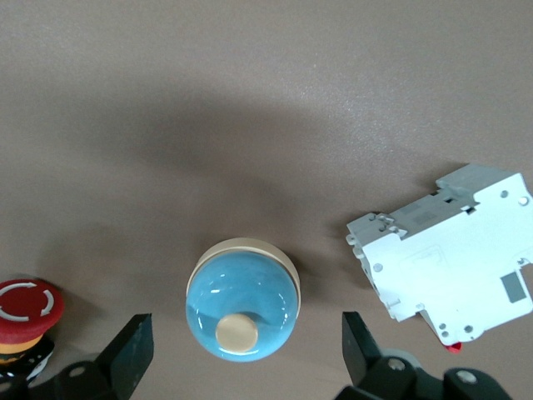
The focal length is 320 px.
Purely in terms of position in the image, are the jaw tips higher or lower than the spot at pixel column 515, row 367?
Higher.
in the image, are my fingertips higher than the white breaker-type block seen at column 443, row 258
No.
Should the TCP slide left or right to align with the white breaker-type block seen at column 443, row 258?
Right.
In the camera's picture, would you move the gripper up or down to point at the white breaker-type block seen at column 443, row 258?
Up.
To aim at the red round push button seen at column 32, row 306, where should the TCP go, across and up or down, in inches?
Left 4.6 inches, up 0.1 inches.
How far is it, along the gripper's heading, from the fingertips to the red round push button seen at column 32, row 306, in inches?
0.4 inches.
